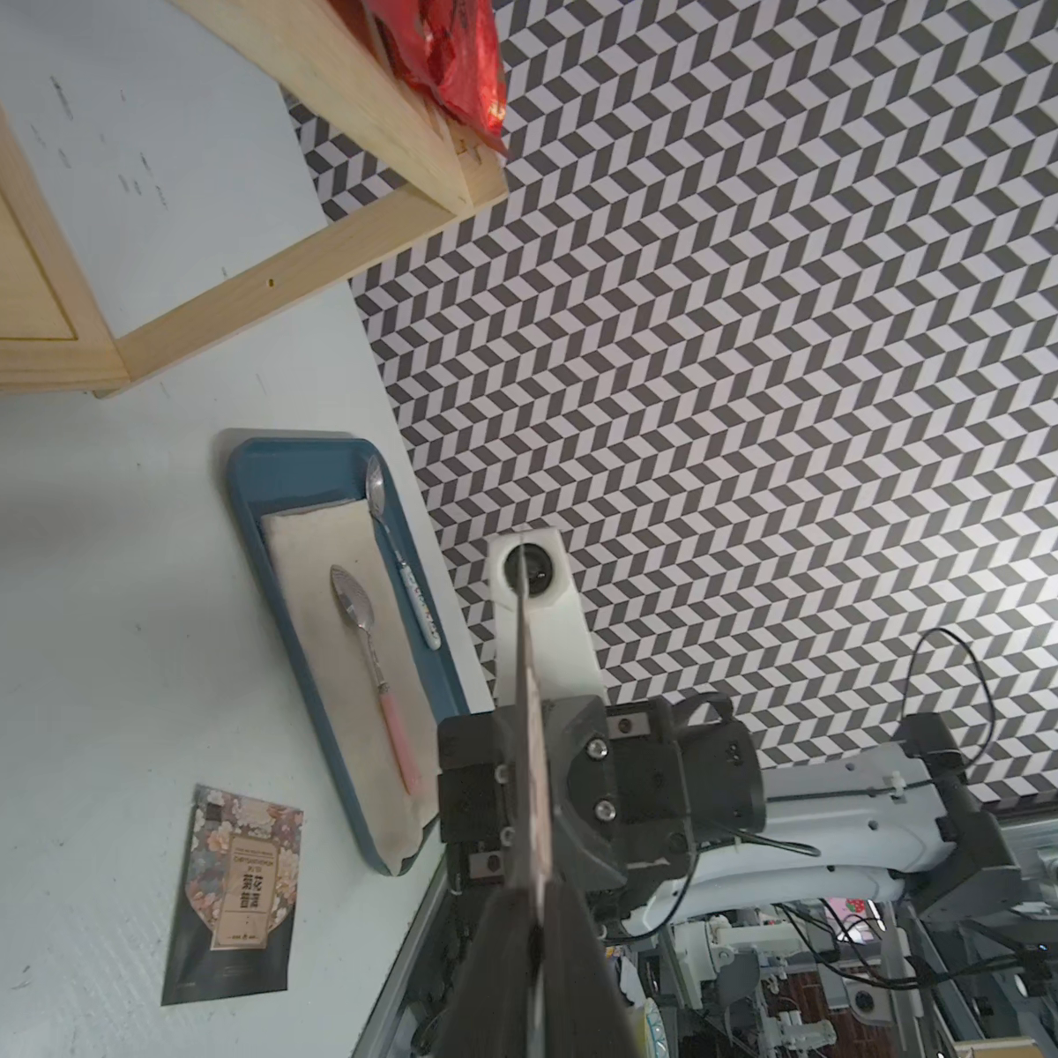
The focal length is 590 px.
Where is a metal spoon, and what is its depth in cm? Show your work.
Location: (373, 468)
Opposite edges: (366, 462), (431, 649)
Apparent size = sqrt((431 - 366)^2 + (649 - 462)^2) = 198 px
Real size: about 18.6 cm
Depth = focal length * real size / apparent size = 590 * 18.6 / 198 = 55.4 cm
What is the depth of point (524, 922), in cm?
7.8
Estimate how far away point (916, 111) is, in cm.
54.2
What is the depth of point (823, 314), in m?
0.598
